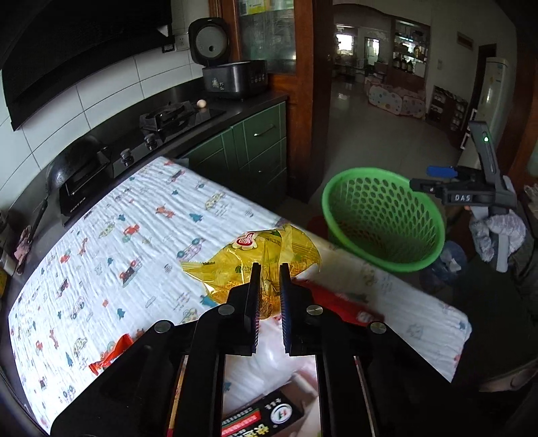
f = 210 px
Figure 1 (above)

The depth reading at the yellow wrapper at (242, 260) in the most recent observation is fourteen centimetres.
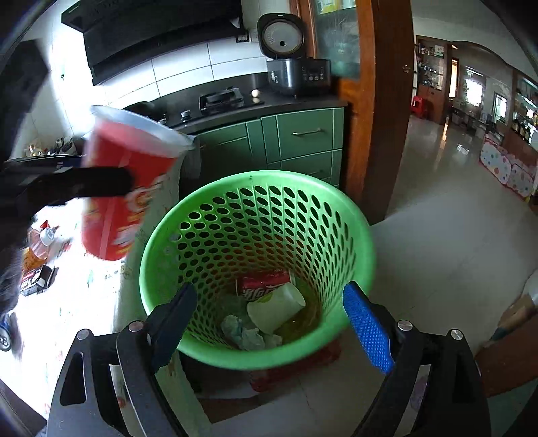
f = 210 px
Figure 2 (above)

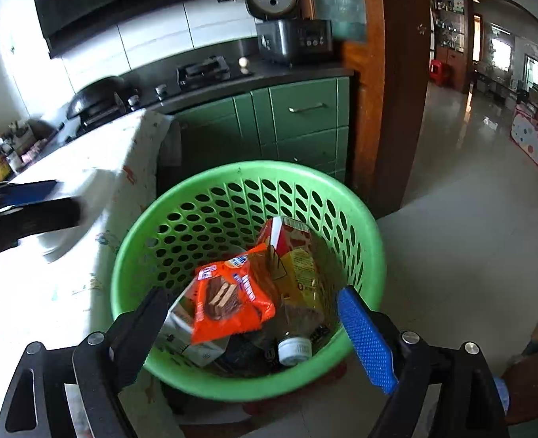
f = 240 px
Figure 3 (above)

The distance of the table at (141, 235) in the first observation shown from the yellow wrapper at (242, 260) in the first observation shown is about twenty-nine centimetres.
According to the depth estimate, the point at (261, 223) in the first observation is thirty-four centimetres from the camera.
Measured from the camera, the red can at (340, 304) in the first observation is eighteen centimetres away.
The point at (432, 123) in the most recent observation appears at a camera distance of one hundred ninety-eight centimetres.
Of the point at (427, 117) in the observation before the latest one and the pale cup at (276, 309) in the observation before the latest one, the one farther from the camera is the point at (427, 117) in the observation before the latest one.
